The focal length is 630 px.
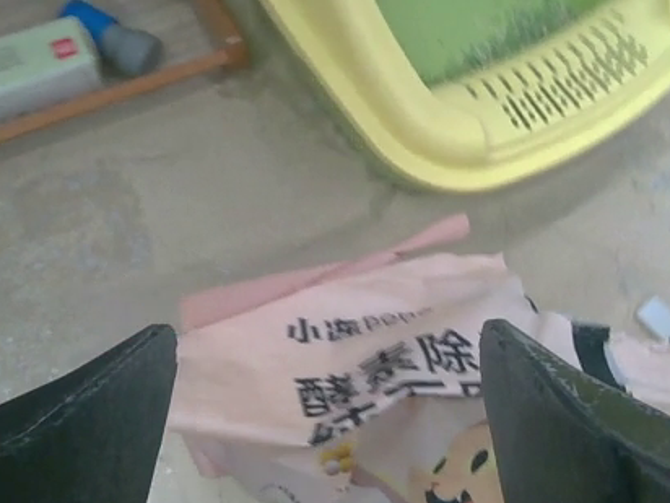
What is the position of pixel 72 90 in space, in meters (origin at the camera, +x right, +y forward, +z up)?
(-0.162, 0.391, 0.099)

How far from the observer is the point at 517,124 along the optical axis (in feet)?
1.218

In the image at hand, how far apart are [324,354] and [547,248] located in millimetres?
249

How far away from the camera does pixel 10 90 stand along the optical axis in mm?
368

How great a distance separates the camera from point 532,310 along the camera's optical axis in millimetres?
275

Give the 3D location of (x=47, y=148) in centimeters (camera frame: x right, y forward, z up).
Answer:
(-18.8, 41.9, 6.7)

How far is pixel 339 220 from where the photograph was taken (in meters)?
0.435

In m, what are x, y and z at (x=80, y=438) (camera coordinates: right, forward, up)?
(-0.038, 0.097, -0.028)

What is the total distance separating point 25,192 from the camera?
0.408 meters

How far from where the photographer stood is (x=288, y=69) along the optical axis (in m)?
0.463

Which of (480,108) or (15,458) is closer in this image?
(15,458)

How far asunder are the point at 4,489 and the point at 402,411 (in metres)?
0.190

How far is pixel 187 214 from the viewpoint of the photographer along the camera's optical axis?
420 millimetres

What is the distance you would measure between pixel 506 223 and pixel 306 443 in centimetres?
26.4

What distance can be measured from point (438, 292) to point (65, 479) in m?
0.221

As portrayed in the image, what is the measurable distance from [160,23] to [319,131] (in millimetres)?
140

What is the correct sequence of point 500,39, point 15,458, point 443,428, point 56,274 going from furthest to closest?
1. point 500,39
2. point 56,274
3. point 443,428
4. point 15,458

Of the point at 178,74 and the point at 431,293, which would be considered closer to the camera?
the point at 431,293

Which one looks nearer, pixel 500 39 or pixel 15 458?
pixel 15 458

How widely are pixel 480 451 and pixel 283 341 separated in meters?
0.099

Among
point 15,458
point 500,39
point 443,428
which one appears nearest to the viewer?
point 15,458

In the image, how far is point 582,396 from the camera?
96mm

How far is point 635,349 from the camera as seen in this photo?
283mm
